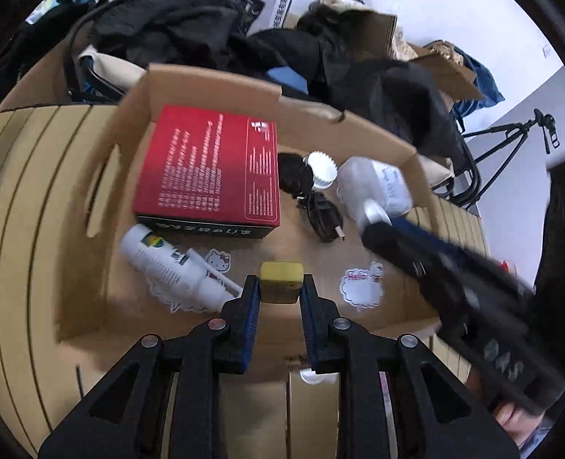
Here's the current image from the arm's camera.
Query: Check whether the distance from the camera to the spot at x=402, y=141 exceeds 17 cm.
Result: Yes.
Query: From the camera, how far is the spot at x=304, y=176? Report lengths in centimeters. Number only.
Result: 19.5
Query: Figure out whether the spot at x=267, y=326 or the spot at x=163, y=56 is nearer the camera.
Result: spot at x=267, y=326
